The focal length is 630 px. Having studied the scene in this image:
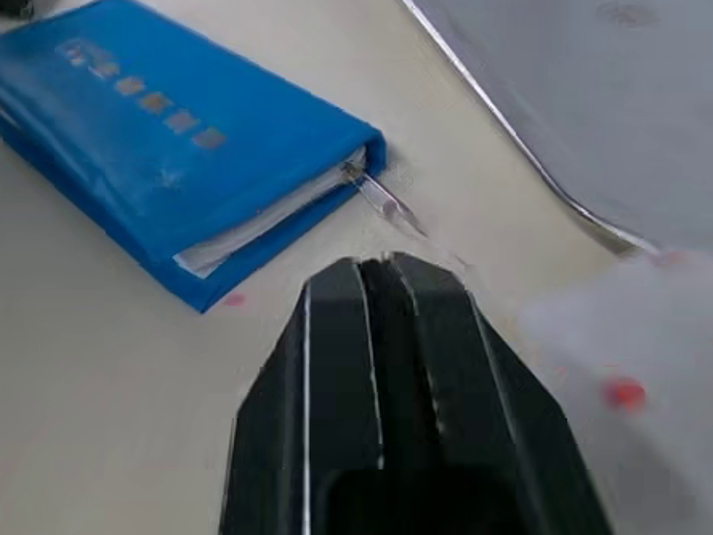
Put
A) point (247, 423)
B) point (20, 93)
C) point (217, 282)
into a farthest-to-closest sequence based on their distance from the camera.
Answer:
point (20, 93)
point (217, 282)
point (247, 423)

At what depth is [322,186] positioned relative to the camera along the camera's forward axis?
0.197 m

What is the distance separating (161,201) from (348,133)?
0.064 meters

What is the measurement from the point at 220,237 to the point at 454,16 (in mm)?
157

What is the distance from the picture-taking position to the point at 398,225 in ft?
0.644

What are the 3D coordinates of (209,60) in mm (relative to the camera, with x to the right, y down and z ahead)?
(-58, -81, 239)

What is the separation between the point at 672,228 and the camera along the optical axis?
0.596 ft

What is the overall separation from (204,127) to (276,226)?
0.047 metres

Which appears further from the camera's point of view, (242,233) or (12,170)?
(12,170)

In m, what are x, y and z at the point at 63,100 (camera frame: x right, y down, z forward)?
(-0.108, -0.062, 0.220)

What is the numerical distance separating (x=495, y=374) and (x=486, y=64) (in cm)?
20.1

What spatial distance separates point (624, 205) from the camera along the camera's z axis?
0.189 meters

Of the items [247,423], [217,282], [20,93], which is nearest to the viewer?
[247,423]

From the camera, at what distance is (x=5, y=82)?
0.228 meters

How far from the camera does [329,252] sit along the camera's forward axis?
19.0 centimetres

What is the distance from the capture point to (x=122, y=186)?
0.187 m

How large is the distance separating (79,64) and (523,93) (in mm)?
172

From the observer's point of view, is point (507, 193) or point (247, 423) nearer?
point (247, 423)

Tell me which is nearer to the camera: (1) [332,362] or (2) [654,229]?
(1) [332,362]

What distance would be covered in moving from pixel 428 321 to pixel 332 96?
0.185 m

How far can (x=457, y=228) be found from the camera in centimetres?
19.3

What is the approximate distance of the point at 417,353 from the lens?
0.069 metres

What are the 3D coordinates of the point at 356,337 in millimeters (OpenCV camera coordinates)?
(0, 8, 70)
